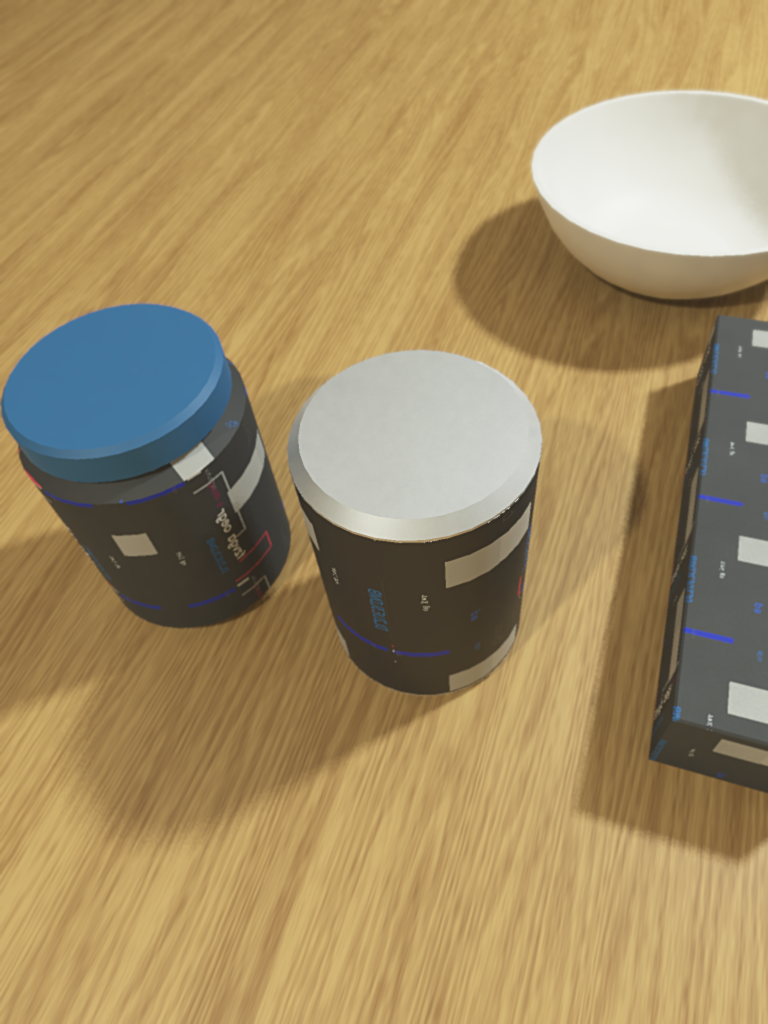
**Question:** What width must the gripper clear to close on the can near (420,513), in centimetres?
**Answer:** 6.9

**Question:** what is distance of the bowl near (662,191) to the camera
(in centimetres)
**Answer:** 44.4

